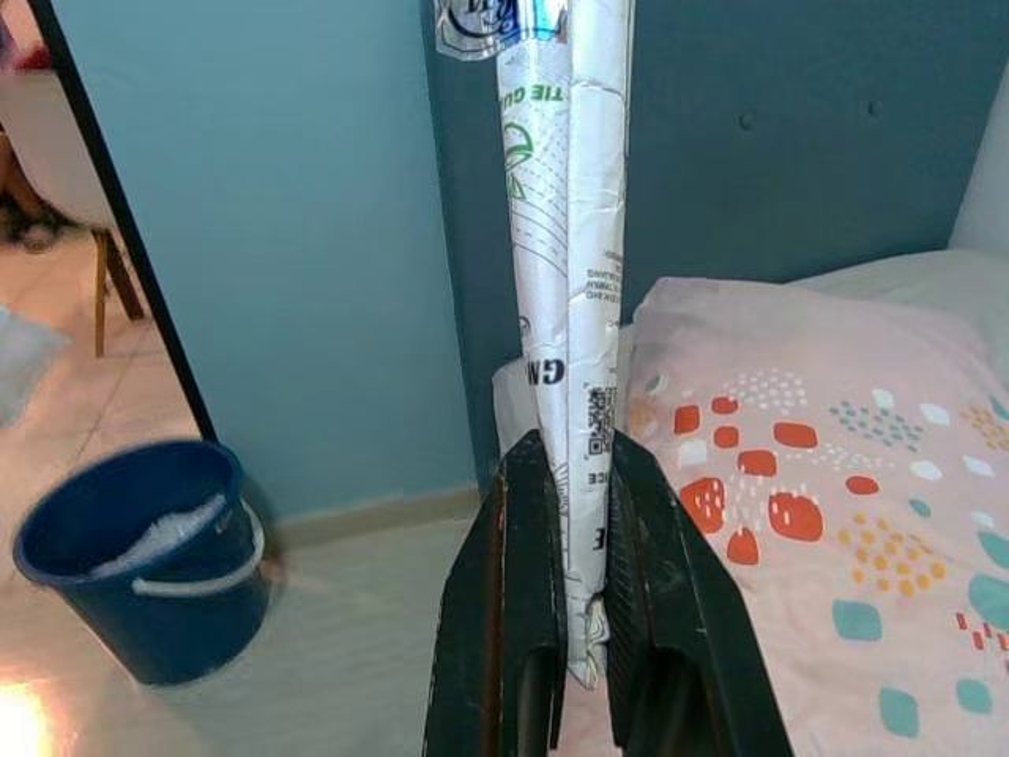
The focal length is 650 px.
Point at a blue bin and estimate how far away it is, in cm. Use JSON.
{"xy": [180, 614], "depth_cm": 89.7}
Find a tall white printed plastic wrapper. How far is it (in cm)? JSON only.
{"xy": [601, 27], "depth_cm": 8.5}
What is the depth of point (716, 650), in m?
0.07
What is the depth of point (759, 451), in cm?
46.4
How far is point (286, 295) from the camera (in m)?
0.95
